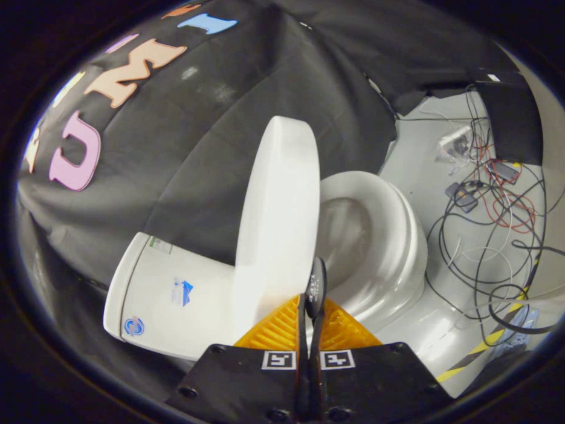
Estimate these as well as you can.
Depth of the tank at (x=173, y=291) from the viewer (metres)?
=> about 0.376 m
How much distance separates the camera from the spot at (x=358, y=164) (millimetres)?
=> about 825 mm
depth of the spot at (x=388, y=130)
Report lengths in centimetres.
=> about 83.9 cm
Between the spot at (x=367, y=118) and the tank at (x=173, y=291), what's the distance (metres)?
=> about 1.042 m
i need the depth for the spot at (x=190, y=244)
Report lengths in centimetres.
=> about 68.2 cm
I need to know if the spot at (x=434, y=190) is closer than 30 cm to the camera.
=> no
